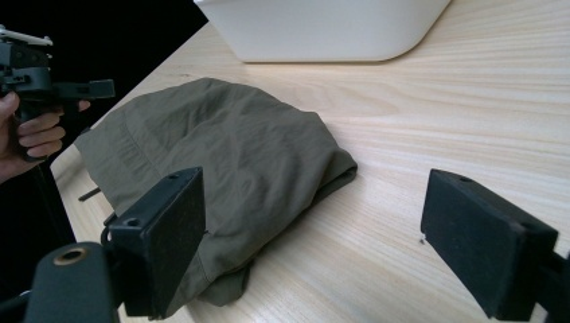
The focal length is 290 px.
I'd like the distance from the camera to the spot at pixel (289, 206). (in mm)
I'd say 162 millimetres.
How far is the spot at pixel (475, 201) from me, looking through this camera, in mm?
The spot at pixel (475, 201) sits about 70 millimetres away.
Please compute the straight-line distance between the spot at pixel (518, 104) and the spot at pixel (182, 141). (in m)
Approximately 0.228 metres.
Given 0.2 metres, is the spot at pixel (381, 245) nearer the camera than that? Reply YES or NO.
YES.
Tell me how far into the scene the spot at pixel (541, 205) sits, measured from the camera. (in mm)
Estimated at 128 millimetres.
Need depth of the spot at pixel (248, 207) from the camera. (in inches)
Roughly 6.2 inches from the viewpoint.
